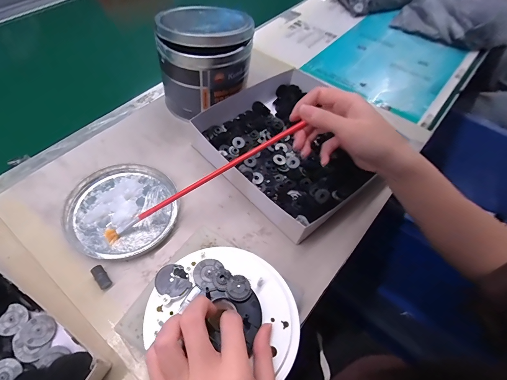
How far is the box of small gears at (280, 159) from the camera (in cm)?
38.2
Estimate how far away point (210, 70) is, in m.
0.338
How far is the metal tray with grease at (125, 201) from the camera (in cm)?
32.9
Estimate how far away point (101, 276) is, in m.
0.278
